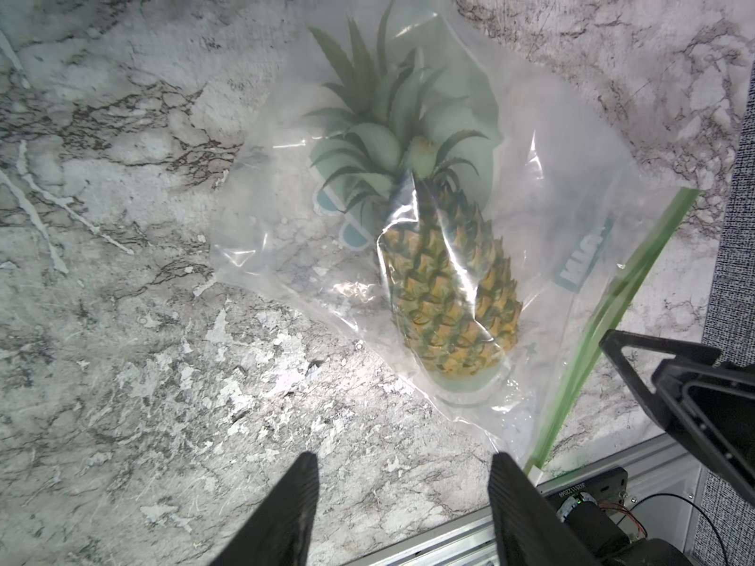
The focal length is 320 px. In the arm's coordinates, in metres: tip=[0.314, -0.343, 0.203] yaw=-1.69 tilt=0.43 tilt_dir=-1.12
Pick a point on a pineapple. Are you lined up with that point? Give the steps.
Pineapple: pixel (443, 331)
Going straight down, the gripper lands at: (316, 298)
Offset right in the picture: about 0.078 m
Offset up in the picture: about -0.012 m
Picture right, in the arm's axes = (cos(yaw), sin(yaw)) = (cos(-1.69), sin(-1.69)) = (-0.119, -0.993)
Picture up, in the arm's axes = (-sin(yaw), cos(yaw)) = (0.993, -0.119)
Move = offset right * picture right + offset up * picture up = 0.078 * (-0.119, -0.993) + (-0.012) * (0.993, -0.119) = (-0.021, -0.076) m
New position = tip + move = (0.314, -0.343) + (-0.021, -0.076) = (0.293, -0.419) m
Length of the move = sqrt((-0.021)^2 + (-0.076)^2) = 0.079 m
Lined up (within 0.02 m)? 0.079 >= 0.02, so no
